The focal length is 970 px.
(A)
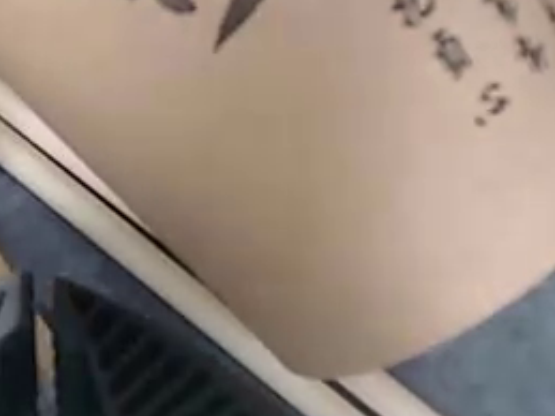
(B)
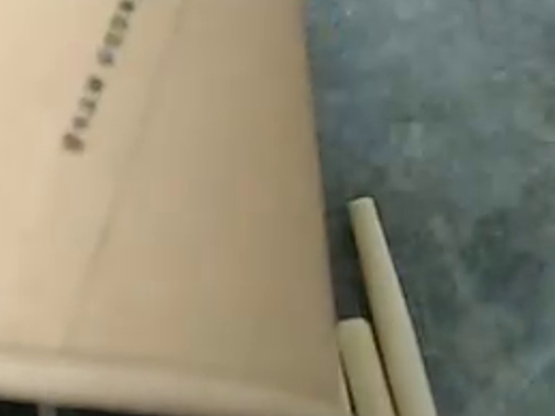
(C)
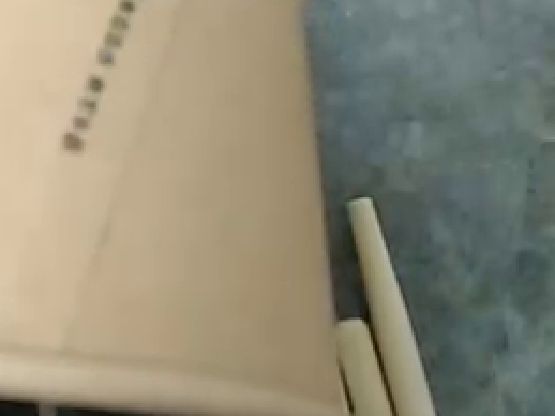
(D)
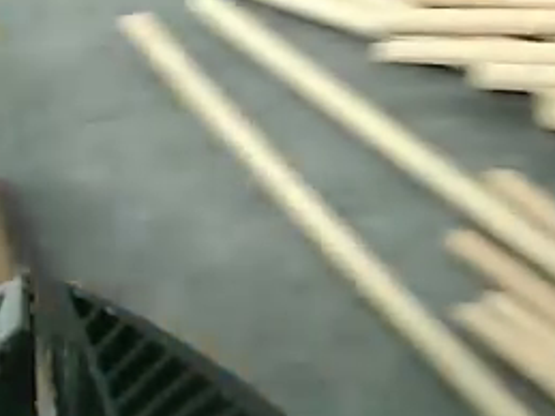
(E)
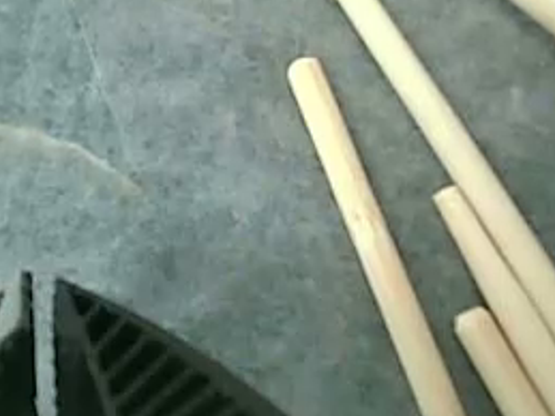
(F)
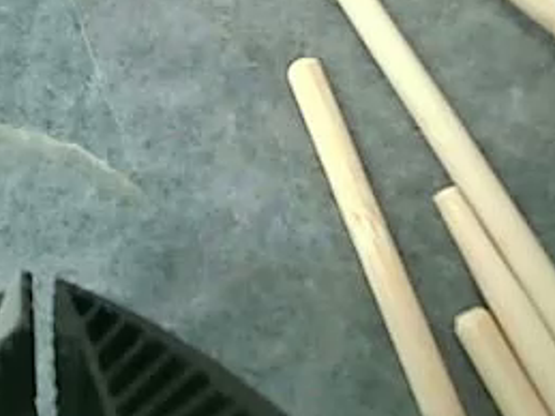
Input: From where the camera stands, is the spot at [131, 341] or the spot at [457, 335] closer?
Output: spot at [131, 341]
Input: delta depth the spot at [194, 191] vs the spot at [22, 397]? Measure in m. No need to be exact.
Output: 0.04
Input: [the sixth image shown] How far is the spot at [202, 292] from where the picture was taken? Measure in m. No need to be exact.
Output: 0.15
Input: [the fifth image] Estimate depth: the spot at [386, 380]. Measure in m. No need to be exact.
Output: 0.15
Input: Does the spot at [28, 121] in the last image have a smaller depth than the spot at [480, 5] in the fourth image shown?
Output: Yes
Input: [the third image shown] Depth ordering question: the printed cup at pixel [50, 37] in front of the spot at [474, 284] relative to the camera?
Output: Yes
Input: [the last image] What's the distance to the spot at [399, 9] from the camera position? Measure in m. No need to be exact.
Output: 0.16
